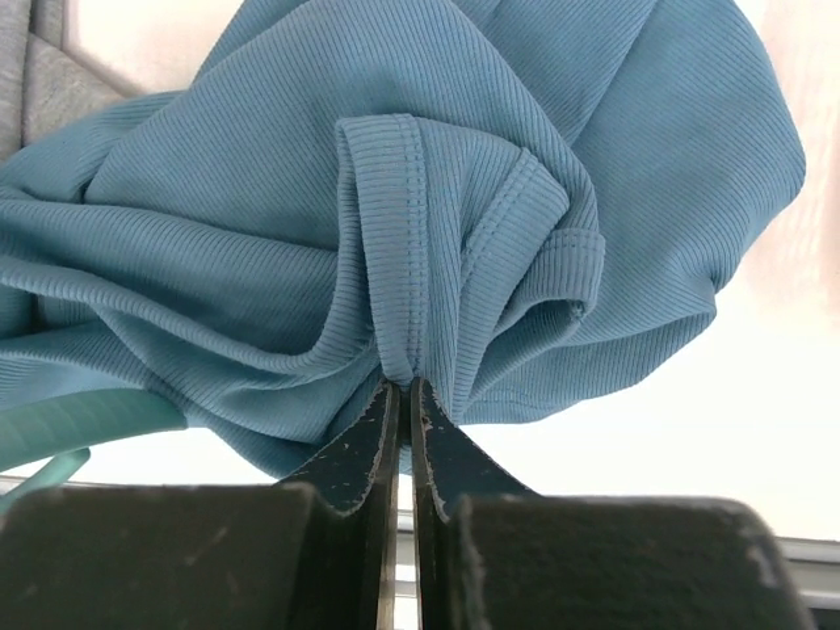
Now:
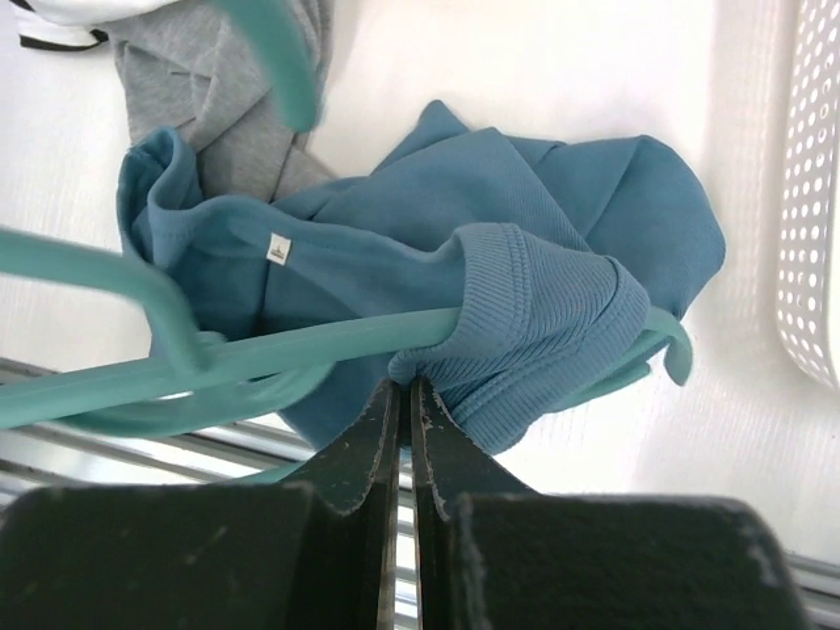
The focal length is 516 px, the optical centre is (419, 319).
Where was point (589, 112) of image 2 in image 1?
out of view
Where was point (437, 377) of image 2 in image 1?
moved
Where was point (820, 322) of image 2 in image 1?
out of view
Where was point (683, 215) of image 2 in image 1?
[738, 116]
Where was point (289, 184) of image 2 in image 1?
[45, 117]
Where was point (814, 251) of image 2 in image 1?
out of view
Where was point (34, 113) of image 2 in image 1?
out of view
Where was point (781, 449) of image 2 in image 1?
[832, 426]
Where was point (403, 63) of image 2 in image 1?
out of view
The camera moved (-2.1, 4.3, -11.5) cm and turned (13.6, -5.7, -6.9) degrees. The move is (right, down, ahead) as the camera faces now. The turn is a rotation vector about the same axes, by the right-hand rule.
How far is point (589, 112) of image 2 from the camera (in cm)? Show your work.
Match in image 1: out of view, so can't triangulate
Depth by eye ~ 30.3 cm
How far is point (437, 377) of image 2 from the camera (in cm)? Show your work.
Match in image 1: it moved, so can't triangulate
Depth by eye ~ 14.4 cm
